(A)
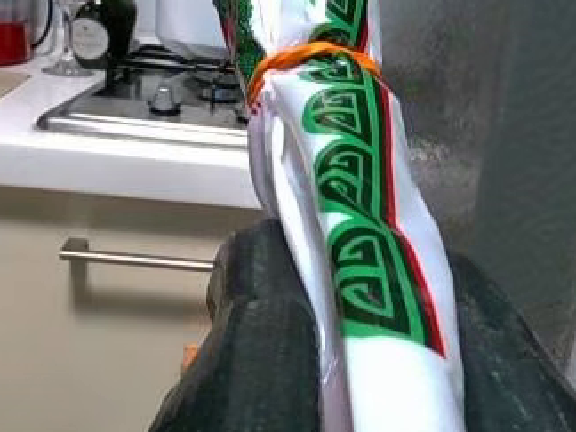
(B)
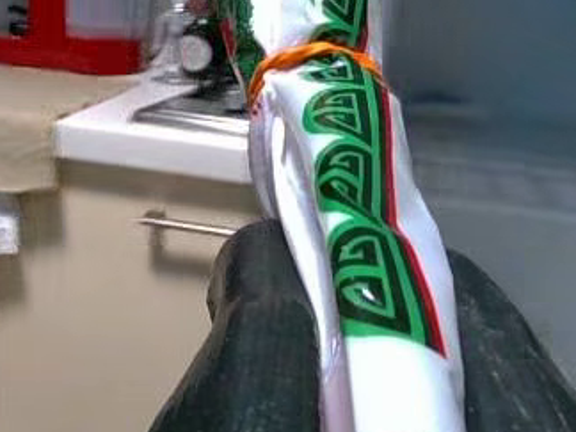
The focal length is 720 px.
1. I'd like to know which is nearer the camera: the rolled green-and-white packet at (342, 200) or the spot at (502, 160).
The rolled green-and-white packet at (342, 200)
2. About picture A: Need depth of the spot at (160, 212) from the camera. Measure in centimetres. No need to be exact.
54 centimeters
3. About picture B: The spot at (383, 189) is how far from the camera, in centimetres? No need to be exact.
7 centimeters
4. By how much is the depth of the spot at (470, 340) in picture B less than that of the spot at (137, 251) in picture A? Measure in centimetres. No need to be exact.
49 centimeters
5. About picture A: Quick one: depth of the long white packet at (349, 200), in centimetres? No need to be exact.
7 centimeters
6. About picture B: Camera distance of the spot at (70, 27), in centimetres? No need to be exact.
94 centimeters
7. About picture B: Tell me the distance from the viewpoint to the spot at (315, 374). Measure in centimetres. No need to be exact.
6 centimeters
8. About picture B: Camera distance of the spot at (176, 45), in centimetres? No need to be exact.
100 centimeters
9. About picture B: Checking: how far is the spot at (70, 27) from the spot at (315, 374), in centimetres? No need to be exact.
96 centimeters
